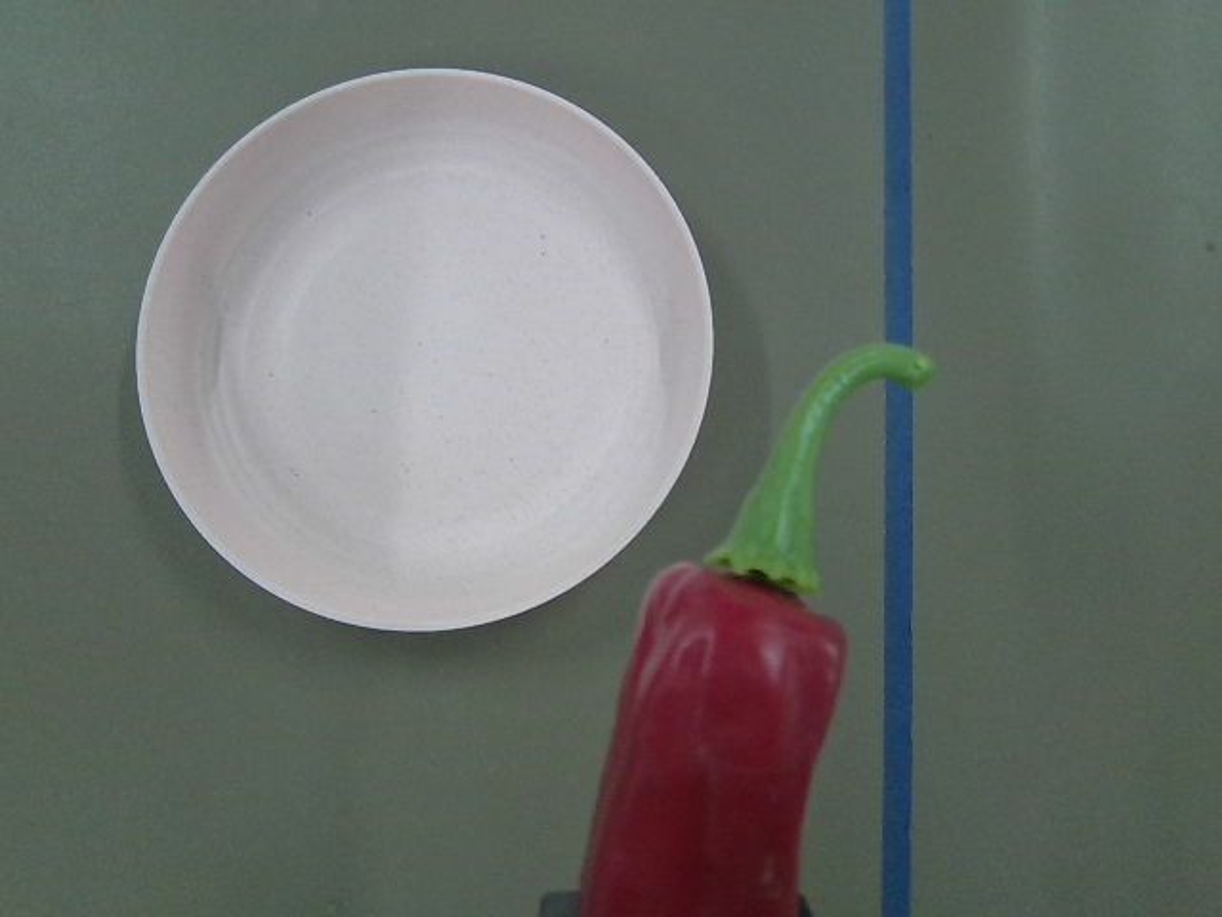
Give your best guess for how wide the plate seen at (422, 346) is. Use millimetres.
199 mm.
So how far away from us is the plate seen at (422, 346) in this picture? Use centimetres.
33.1 cm.
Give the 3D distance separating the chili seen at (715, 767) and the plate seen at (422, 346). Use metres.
0.244 m.
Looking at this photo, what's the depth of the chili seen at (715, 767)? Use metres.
0.119 m.
